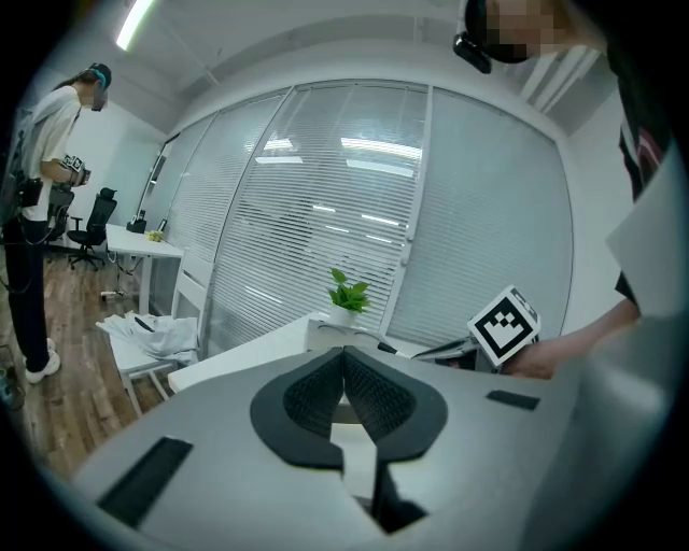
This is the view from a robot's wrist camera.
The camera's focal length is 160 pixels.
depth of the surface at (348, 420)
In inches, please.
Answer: Looks like 7 in.
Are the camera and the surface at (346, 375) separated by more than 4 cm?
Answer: Yep.
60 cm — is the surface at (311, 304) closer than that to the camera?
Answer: Nope.
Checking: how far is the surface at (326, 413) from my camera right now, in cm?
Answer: Estimated at 8 cm.
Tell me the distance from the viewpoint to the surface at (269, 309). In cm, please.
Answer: Estimated at 81 cm.
